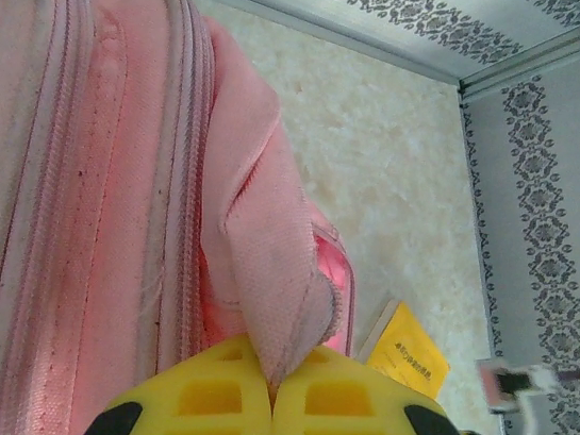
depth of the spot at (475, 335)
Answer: 69.2 cm
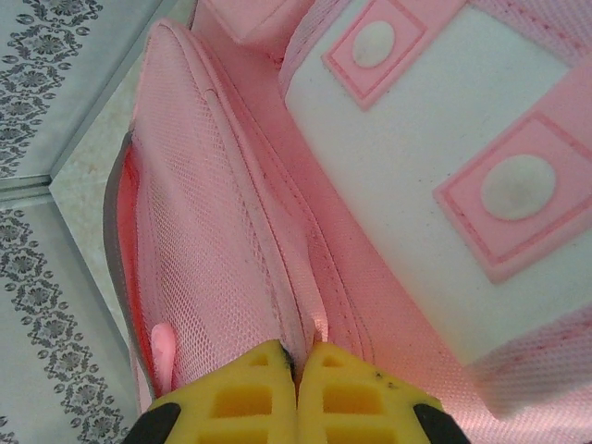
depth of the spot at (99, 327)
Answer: 64.5 cm
